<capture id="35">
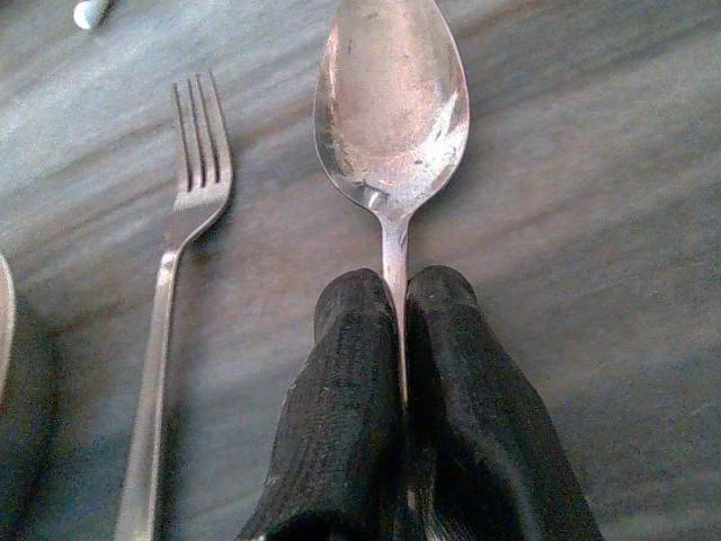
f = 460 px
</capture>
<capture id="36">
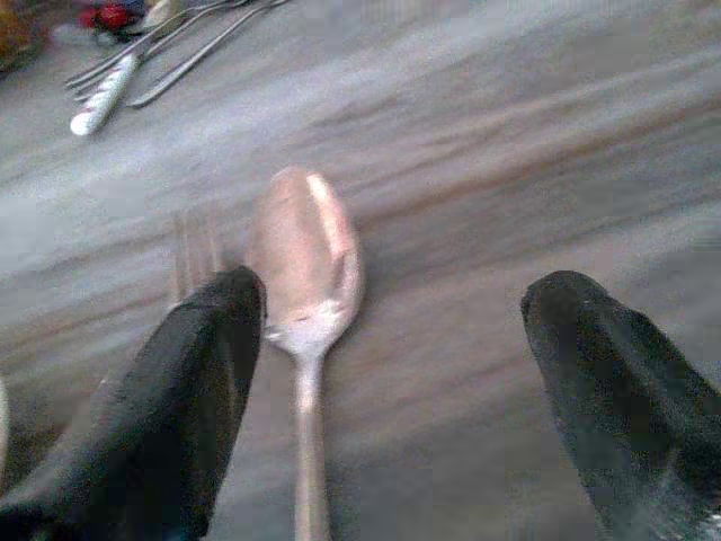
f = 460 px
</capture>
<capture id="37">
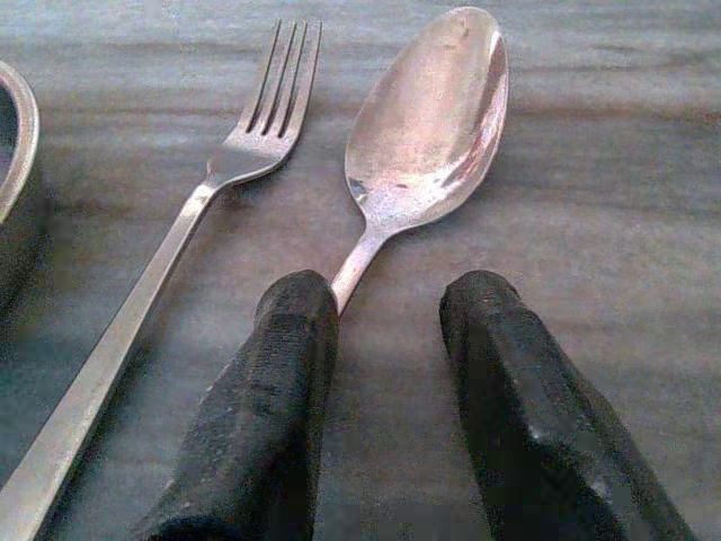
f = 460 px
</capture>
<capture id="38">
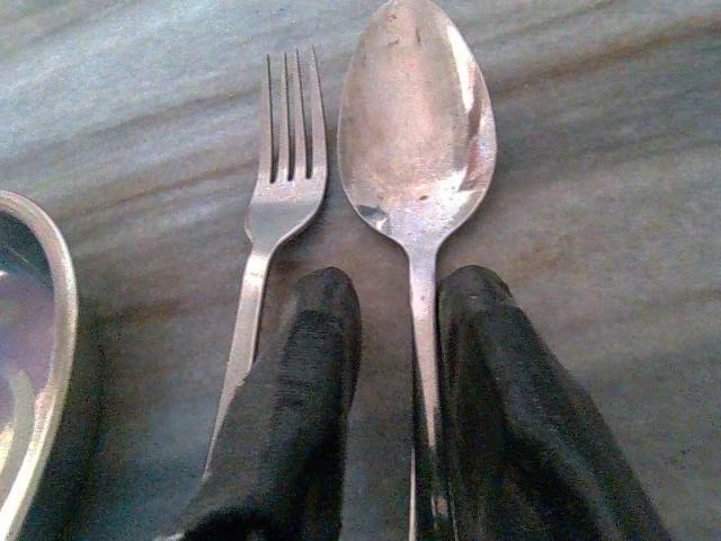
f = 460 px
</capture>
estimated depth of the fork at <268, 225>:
0.116 m.
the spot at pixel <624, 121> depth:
0.107 m.
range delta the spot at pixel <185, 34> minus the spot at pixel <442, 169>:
0.066 m.
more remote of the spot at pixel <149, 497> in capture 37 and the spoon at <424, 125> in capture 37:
The spoon at <424, 125> in capture 37.
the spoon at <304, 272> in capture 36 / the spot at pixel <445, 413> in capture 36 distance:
0.065 m.
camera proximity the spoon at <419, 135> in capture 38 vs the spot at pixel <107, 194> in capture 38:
The spoon at <419, 135> in capture 38.
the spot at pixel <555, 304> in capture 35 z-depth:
0.089 m.
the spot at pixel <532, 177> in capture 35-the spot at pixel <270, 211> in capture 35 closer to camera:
The spot at pixel <532, 177> in capture 35.
